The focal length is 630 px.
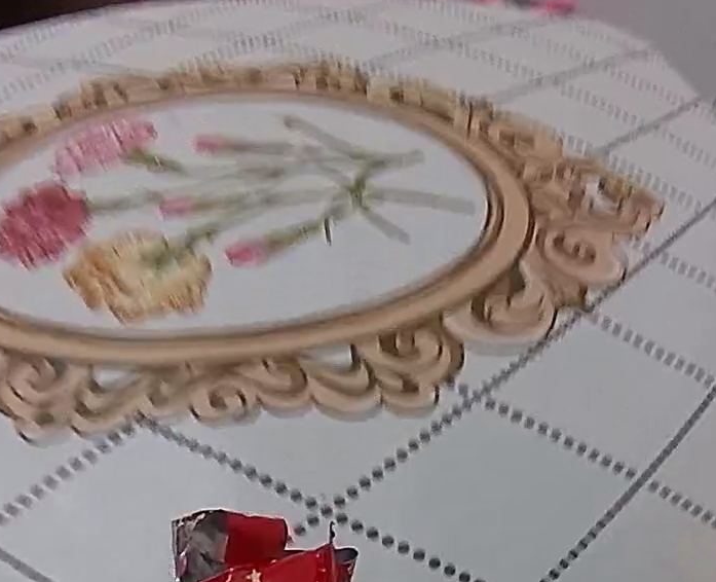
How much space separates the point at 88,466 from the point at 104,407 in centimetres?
2.1

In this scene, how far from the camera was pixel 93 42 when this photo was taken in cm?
35.2

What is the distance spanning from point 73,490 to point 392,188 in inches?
6.99

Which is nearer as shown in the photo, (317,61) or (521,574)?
(521,574)

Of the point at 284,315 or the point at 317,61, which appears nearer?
the point at 284,315

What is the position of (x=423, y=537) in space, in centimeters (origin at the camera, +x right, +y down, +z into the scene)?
(2.1, 7.1, 17.5)

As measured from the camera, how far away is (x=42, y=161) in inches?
10.67

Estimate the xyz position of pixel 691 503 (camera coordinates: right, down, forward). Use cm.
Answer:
(12.2, 6.6, 19.4)

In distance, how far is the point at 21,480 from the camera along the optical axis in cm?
17.1

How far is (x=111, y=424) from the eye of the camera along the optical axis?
187 millimetres

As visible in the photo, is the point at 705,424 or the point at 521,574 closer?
the point at 521,574

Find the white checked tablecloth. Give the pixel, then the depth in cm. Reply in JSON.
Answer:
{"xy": [5, 532], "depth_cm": 15.9}

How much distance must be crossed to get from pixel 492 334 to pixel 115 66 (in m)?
0.26

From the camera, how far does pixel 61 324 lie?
0.690 feet

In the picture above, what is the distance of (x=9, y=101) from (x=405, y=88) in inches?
8.43

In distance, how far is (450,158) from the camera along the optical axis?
0.29m

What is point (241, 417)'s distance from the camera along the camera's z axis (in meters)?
0.19

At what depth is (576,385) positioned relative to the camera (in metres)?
0.22
